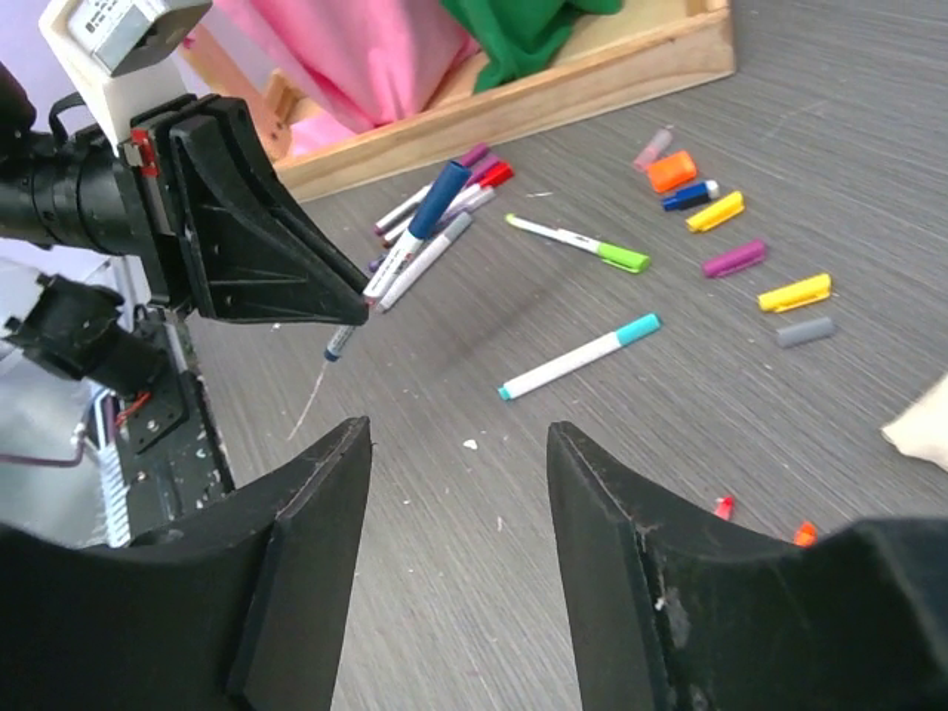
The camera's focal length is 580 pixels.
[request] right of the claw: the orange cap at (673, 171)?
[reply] yep
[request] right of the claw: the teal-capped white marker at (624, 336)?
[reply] yep
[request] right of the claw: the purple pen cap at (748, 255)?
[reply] yep
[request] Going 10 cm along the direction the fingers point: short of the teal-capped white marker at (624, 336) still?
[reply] yep
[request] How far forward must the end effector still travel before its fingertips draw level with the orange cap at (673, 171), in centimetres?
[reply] 32 cm
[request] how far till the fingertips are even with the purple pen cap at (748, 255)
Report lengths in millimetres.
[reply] 227 mm
